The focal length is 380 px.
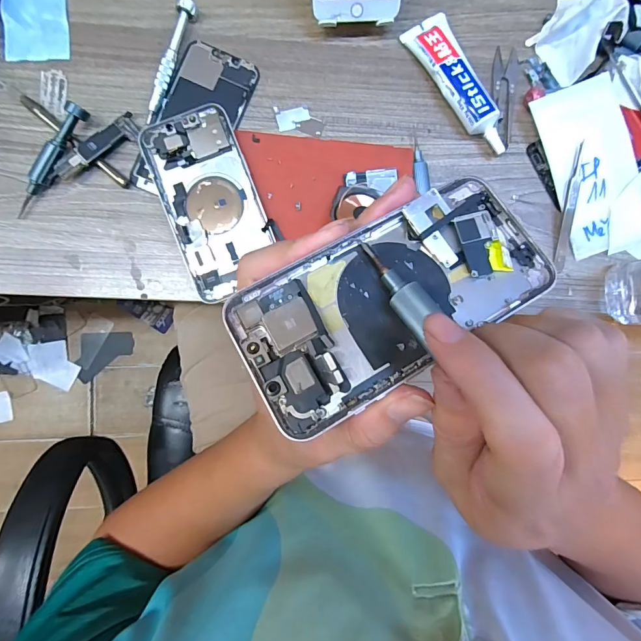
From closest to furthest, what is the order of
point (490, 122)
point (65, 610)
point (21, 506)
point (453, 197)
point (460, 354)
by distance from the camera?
point (460, 354)
point (453, 197)
point (65, 610)
point (490, 122)
point (21, 506)

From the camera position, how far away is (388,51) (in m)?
0.34

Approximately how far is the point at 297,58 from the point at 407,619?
0.43 metres

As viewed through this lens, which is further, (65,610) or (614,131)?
(614,131)

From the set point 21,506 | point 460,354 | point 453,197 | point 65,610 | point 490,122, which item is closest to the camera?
point 460,354

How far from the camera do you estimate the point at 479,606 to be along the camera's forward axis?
0.744ft

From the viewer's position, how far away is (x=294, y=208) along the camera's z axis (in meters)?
0.31

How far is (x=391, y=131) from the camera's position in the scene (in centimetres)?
34.3

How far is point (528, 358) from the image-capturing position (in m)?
0.12

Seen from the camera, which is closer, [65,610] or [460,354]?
[460,354]

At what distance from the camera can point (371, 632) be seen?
0.21 metres

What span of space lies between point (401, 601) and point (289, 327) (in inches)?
7.07

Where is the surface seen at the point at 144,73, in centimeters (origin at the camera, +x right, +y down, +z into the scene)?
(-15.3, -21.9, 33.5)

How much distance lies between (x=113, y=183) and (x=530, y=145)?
1.255 ft

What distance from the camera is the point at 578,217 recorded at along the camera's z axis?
0.33 metres

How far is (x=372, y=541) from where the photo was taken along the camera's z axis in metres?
0.28

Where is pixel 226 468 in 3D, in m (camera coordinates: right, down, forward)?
(-0.064, 0.102, 0.281)

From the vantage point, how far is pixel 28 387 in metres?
1.09

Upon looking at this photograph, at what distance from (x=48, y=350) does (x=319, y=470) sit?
1.02m

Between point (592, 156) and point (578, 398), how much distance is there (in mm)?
313

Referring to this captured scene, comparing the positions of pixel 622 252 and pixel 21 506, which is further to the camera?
pixel 21 506

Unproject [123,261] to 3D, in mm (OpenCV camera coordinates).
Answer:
(-171, -54, 346)

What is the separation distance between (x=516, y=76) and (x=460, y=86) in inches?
2.74
